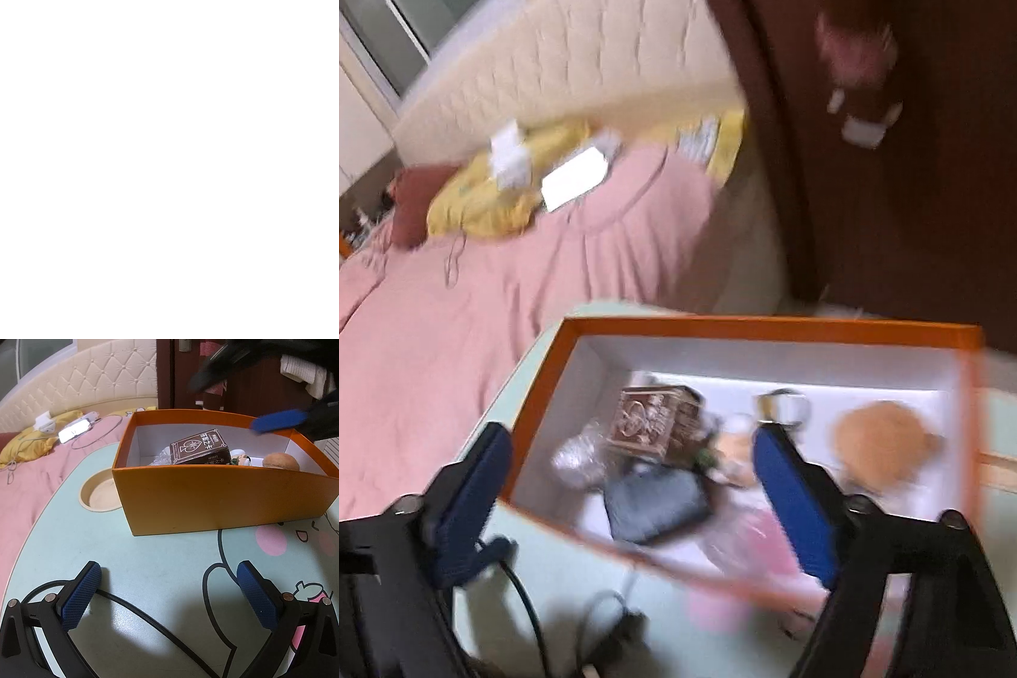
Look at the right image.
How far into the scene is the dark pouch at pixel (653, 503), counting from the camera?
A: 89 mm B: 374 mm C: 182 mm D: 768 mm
C
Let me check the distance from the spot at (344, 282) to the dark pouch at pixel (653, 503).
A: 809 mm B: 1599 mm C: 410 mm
B
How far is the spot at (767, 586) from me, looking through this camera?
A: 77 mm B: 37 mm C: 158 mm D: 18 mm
C
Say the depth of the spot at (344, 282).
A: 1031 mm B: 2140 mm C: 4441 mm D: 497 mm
A
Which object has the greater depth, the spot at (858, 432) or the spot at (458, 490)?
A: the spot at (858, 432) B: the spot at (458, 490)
A
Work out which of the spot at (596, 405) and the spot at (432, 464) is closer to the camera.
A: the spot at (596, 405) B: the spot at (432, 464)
A
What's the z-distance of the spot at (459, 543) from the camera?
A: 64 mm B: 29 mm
A
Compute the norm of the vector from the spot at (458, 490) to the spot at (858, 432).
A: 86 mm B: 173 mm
B
